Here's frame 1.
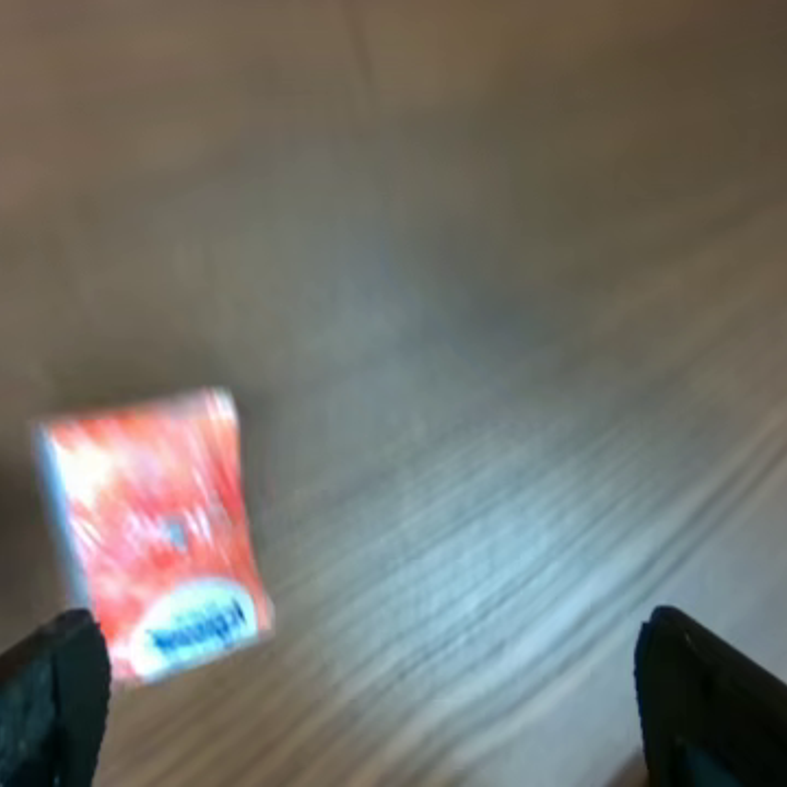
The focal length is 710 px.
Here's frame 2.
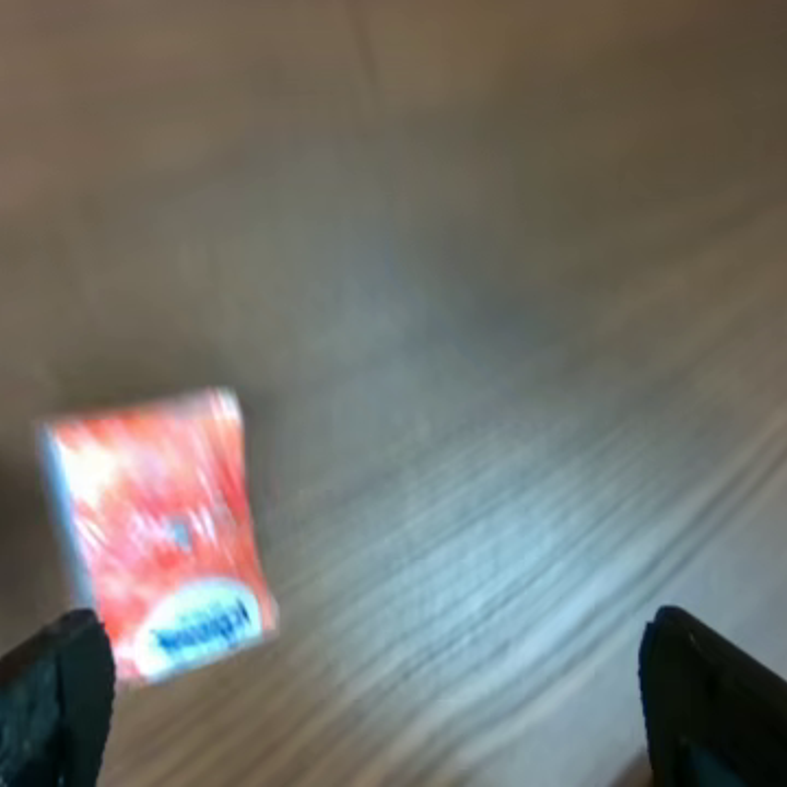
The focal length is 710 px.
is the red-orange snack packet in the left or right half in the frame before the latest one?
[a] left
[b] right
[a] left
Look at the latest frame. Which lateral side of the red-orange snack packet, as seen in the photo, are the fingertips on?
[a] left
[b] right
[b] right
